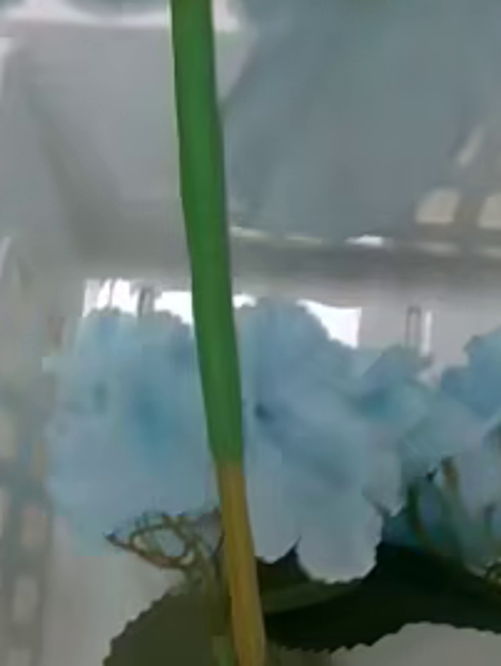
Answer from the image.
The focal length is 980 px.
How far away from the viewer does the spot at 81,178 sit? 38.1 centimetres
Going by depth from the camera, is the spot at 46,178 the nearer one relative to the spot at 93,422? no
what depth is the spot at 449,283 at 40.5 centimetres
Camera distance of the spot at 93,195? 38.9 centimetres
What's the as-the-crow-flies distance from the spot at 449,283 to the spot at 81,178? 15.2 centimetres
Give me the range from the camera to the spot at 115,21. 31.5 centimetres
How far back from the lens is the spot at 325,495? 25.9 centimetres
